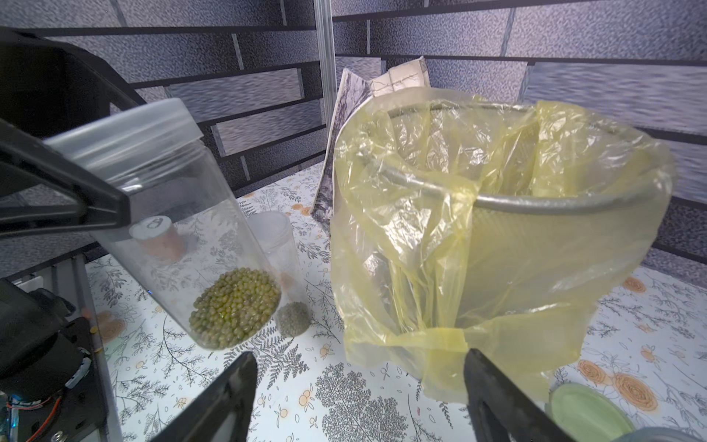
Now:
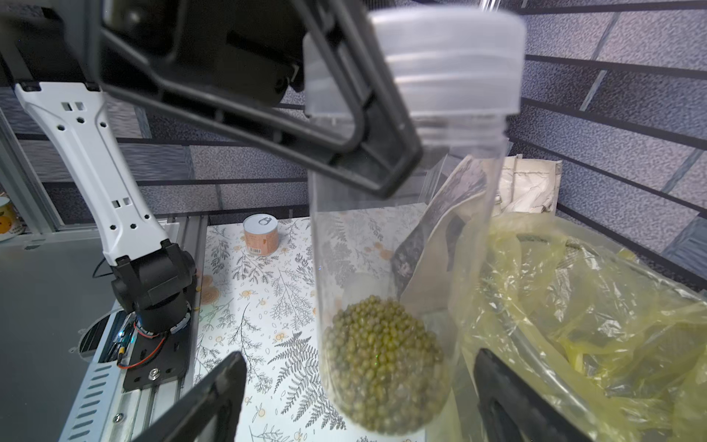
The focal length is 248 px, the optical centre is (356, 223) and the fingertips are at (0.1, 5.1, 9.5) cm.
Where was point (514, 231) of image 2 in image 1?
[386, 110]
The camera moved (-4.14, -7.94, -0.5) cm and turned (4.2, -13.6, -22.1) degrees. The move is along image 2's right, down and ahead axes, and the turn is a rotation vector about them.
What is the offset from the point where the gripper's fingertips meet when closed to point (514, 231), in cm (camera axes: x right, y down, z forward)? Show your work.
In image 1: (386, 110)
Lens distortion: small, but non-square pixels can throw off triangulation
Estimated depth ≈ 28.7 cm
Right of the camera = (x − centre x) × depth / focal length = (514 − 356) × 28.7 / 248 = 18.3 cm
Down from the camera = (y − centre y) × depth / focal length = (231 − 223) × 28.7 / 248 = 0.9 cm
Offset = (right, down, depth) − fingertips = (18.3, 0.9, 28.7) − (0.1, 5.1, 9.5) = (18.2, -4.2, 19.2) cm
Would the fingertips close on that exact spot? no
